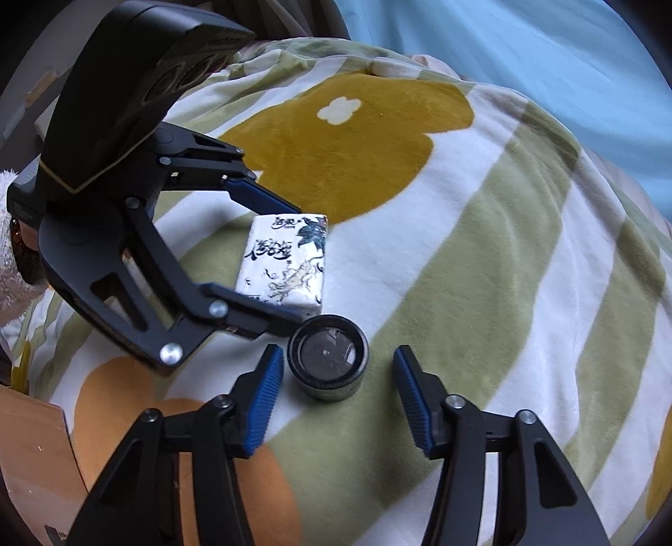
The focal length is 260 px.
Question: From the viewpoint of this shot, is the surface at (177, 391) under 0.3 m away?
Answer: yes

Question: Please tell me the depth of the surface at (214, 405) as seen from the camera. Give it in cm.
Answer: ~7.3 cm

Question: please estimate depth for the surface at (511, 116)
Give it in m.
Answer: ~0.183 m

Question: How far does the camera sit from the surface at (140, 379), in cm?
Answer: ~14.7 cm

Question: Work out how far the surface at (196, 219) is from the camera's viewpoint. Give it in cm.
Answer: ~18.7 cm

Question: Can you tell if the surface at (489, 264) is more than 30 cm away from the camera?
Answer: no

